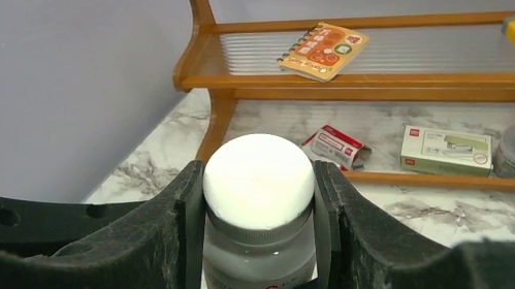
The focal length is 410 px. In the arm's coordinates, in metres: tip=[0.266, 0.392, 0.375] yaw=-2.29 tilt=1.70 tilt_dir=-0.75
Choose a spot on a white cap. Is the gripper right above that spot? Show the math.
White cap: pixel (259, 180)
Where the gripper would land: (261, 169)
Gap right in the picture ≈ 0.001 m
Gap up in the picture ≈ -0.012 m
Picture right, in the arm's axes = (cos(yaw), sin(yaw)) = (cos(-2.29), sin(-2.29)) = (-0.659, -0.752)
Picture up, in the arm's axes = (-sin(yaw), cos(yaw)) = (0.752, -0.659)
Move = gap right × picture right + gap up × picture up = 0.001 × (-0.659, -0.752) + (-0.012) × (0.752, -0.659) = (-0.010, 0.007) m
Target = tip + move = (0.266, 0.392) + (-0.010, 0.007) = (0.256, 0.399) m
Length of the move = √((-0.010)² + 0.007²) = 0.012 m
Lined up (within 0.02 m)? 0.012 < 0.02, so yes
